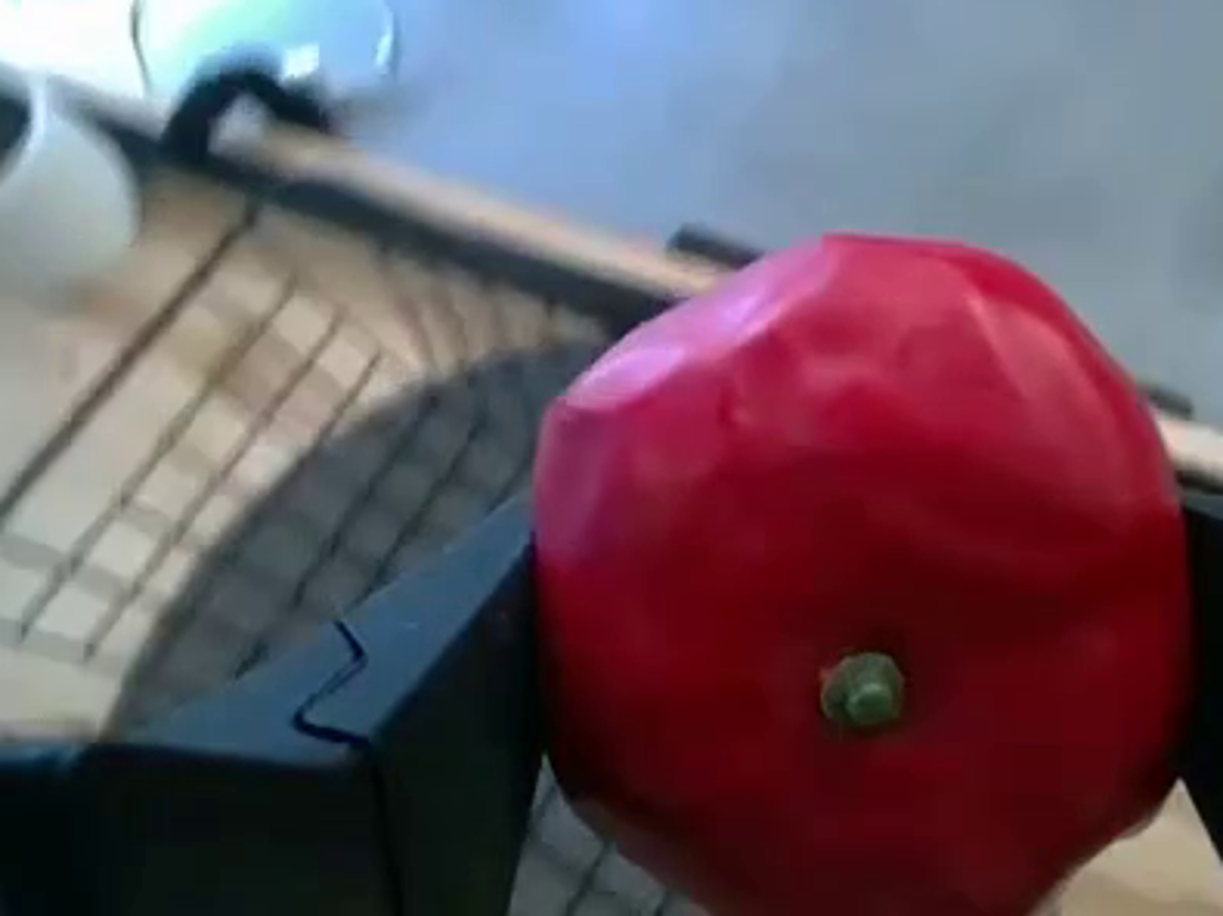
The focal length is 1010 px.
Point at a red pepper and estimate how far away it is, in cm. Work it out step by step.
Pixel: (862, 592)
Opposite edges: (540, 577), (1184, 577)
Size in pixels = 1184 - 540 = 644 px
Actual size ≈ 5.5 cm
Distance = focal length × actual size / size in pixels = 1010 × 5.5 / 644 = 8.6 cm
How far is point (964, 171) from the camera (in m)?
1.494
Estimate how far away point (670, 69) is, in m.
1.672
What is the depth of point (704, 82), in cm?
164.6
